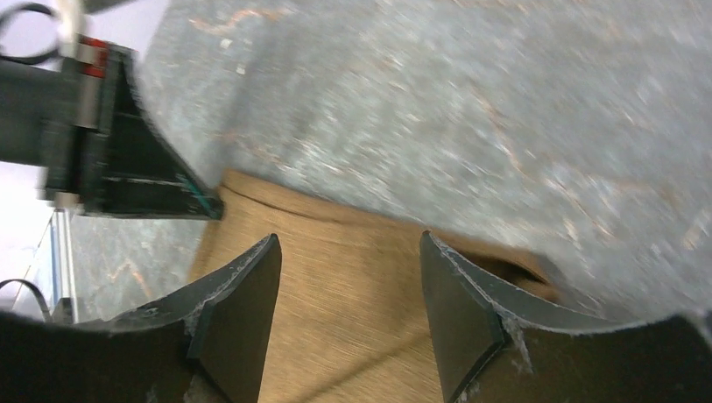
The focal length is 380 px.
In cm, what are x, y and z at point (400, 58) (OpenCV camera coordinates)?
(2.3, -7.5, 19.9)

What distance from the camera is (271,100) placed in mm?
270

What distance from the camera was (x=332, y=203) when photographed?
0.211 metres

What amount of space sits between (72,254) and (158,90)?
283 mm

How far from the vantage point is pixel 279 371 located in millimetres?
209

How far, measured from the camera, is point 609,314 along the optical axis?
122mm

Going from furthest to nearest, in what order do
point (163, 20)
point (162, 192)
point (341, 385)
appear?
1. point (163, 20)
2. point (162, 192)
3. point (341, 385)

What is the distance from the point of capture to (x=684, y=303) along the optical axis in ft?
0.366

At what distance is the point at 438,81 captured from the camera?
181 mm

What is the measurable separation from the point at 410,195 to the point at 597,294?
8.4cm

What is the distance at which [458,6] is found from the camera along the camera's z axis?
0.181 metres

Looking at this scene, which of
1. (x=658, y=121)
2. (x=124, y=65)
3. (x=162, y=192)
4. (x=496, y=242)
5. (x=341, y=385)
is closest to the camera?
(x=658, y=121)

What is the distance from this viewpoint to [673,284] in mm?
114

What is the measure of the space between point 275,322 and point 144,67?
0.403 metres

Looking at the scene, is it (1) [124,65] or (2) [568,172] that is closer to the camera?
(2) [568,172]

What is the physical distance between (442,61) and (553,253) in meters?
0.101

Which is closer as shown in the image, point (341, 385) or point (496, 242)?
point (496, 242)

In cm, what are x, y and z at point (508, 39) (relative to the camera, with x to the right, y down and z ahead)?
(6.5, -6.9, 16.1)

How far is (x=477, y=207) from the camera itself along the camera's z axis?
15.8 centimetres

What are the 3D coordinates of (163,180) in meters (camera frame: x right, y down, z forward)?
(-0.127, -0.014, 0.247)

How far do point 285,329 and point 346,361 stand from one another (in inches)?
1.76

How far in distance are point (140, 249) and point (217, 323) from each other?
0.345 metres

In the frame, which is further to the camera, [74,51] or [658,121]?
[74,51]
